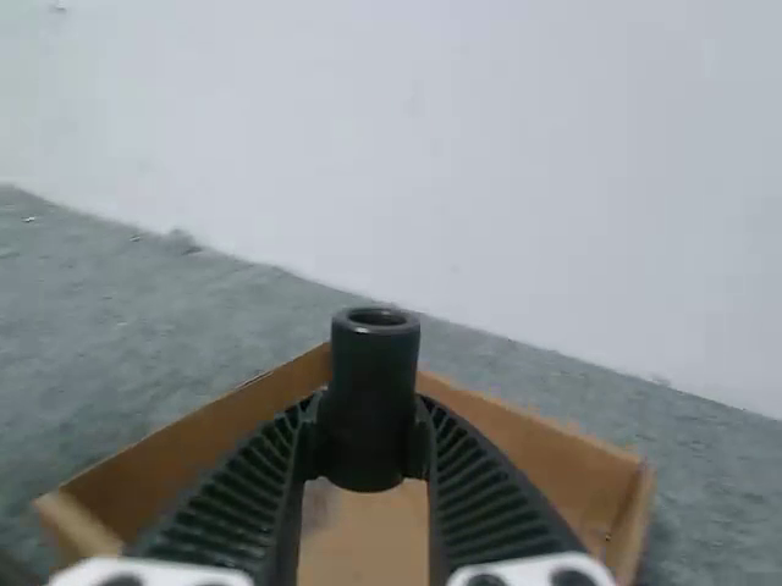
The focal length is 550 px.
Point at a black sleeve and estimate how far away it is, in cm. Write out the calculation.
Position in the image: (373, 391)
Endpoints: (323, 395), (414, 403)
Apparent size = √((414 − 323)² + (403 − 395)²) = 91 px
Physical size ≈ 1.9 cm
Depth = focal length × physical size ÷ apparent size = 550 × 1.9 ÷ 91 = 11.5 cm
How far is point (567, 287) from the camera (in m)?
0.405
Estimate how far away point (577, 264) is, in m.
0.397
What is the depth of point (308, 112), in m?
0.440
